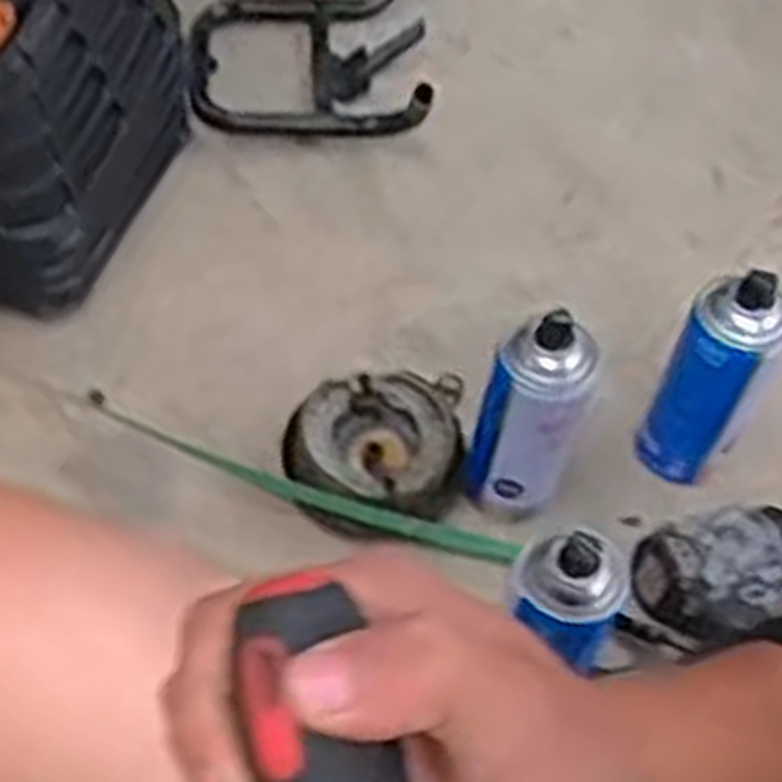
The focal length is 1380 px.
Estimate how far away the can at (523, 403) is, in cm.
92.5
